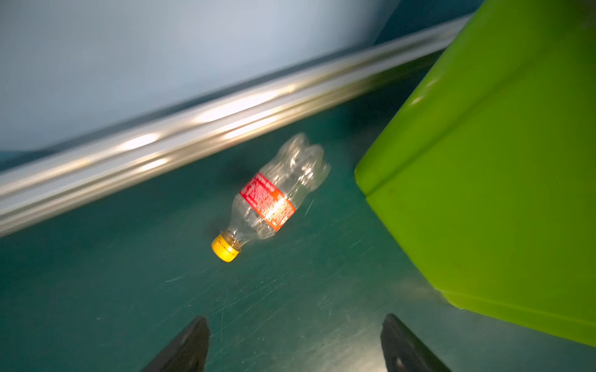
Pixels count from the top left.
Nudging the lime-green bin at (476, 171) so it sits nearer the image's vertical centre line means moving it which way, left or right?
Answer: left
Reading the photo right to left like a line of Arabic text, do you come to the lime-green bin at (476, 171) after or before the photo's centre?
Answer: before
